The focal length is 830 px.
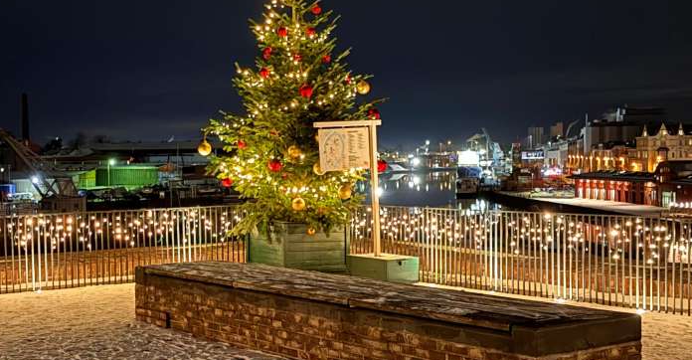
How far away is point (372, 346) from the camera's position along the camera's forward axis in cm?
790

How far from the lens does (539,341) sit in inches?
260

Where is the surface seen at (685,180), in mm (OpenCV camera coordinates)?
(26157, 75, 66379)

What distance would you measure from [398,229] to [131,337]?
23.8 feet

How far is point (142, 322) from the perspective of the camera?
434 inches

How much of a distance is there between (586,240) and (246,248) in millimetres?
6173

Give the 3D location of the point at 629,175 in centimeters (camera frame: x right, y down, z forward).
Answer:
(2649, -38, 8008)

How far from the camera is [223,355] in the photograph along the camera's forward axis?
354 inches

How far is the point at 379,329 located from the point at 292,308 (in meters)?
1.27

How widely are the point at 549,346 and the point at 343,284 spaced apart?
307 cm

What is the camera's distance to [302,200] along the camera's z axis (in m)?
14.0

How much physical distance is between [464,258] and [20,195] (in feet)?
164

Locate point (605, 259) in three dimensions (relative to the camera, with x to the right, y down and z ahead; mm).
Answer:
(4082, 1252, 13407)

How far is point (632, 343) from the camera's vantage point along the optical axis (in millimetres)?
7259

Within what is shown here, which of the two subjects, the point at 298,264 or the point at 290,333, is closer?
the point at 290,333

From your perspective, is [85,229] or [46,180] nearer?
[85,229]

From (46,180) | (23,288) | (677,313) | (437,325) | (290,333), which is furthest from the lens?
(46,180)

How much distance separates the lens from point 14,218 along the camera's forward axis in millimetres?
14566

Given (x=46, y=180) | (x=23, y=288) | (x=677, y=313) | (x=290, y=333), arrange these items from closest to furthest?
(x=290, y=333) → (x=677, y=313) → (x=23, y=288) → (x=46, y=180)

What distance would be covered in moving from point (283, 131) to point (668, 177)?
62085mm

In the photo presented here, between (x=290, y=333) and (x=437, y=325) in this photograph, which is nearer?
(x=437, y=325)

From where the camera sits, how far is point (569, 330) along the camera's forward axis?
6782 millimetres

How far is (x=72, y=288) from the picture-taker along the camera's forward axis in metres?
14.8
